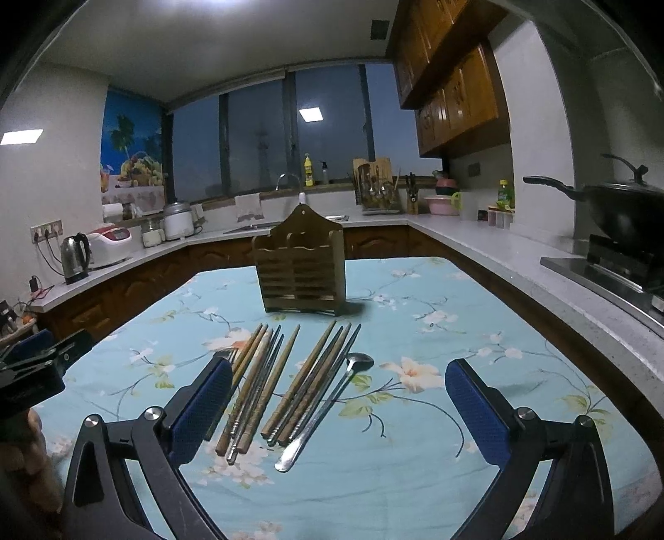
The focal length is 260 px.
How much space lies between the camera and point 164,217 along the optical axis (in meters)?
1.698

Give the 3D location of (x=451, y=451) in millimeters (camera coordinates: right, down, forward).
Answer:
(93, 136, 161)

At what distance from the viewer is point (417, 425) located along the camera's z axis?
196mm

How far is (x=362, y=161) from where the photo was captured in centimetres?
179.4

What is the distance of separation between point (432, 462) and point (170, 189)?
2884 millimetres

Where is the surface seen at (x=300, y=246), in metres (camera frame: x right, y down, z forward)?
(-0.065, -0.067, 0.446)

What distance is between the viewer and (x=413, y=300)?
0.455 metres

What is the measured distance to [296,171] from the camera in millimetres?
2056

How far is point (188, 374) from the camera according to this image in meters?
0.281

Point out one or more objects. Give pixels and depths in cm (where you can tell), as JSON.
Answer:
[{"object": "fork", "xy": [229, 358]}, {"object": "blue floral tablecloth", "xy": [416, 437], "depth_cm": 18.3}, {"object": "metal spoon", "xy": [327, 408], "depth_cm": 23.0}, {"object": "wok", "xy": [615, 212]}, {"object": "brown wooden utensil holder", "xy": [300, 266], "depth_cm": 42.2}]

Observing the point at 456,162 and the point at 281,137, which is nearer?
the point at 456,162

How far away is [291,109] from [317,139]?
403mm

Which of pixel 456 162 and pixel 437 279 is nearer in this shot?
pixel 437 279

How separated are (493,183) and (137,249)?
2.589 meters

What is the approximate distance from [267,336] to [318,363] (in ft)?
0.364

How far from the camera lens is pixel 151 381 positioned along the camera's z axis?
25.7 cm

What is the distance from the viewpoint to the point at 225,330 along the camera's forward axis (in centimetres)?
39.5

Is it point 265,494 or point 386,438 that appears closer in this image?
point 265,494
